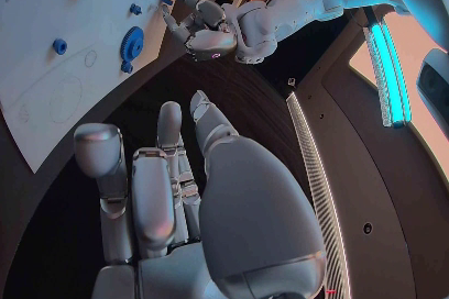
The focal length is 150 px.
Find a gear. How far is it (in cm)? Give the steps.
Location: (133, 43)
Edge pixels: (124, 61), (140, 28)
Apparent span = sqrt((140 - 124)^2 + (61 - 28)^2) = 37 px
Actual span ≈ 6.1 cm
Depth = focal length * actual span / apparent span = 150 * 6.1 / 37 = 24.7 cm
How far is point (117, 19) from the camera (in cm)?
16.9
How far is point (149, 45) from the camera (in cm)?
31.9
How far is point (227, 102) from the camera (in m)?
1.388
